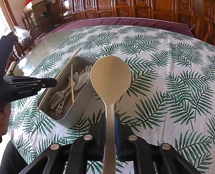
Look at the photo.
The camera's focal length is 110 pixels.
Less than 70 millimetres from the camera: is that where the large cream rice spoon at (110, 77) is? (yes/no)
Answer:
no
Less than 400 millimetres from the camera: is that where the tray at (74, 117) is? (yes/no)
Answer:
yes
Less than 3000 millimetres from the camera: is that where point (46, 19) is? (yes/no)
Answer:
yes
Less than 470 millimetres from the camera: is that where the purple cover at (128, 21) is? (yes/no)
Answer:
no
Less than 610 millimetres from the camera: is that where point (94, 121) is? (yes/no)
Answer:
yes
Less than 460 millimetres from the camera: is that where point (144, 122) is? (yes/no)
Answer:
yes
